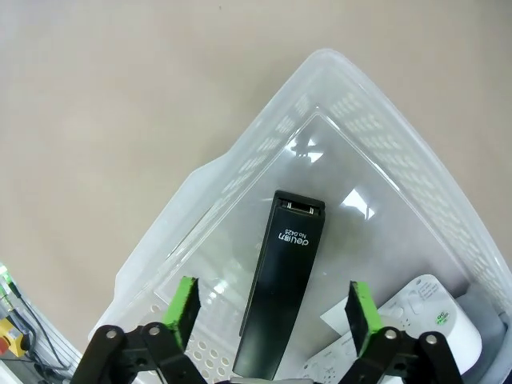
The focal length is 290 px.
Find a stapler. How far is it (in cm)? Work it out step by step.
Position in the image: (284, 273)
Endpoints: (253, 281), (303, 294)
Apparent size = sqrt((303 - 253)^2 + (294 - 281)^2) = 52 px
True size: about 3.3 cm
Distance = focal length * true size / apparent size = 290 * 3.3 / 52 = 18.4 cm
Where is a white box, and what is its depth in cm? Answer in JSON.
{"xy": [416, 316], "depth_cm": 15.2}
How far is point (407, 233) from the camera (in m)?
0.184
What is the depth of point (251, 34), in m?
0.168
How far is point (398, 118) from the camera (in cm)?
16.7
